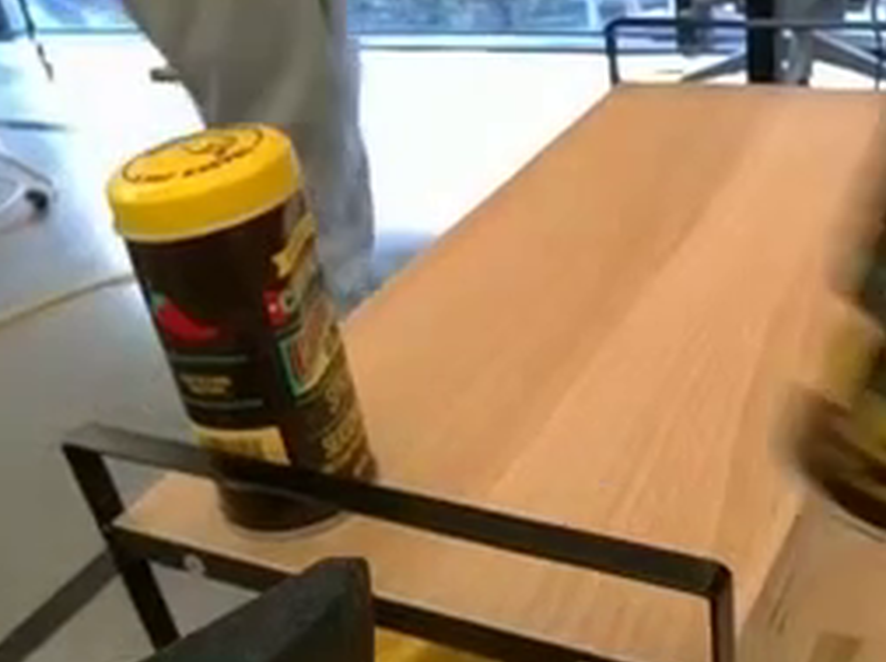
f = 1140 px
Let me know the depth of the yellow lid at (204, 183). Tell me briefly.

About 0.276 meters.

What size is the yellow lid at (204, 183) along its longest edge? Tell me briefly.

I'd guess 0.046 meters.

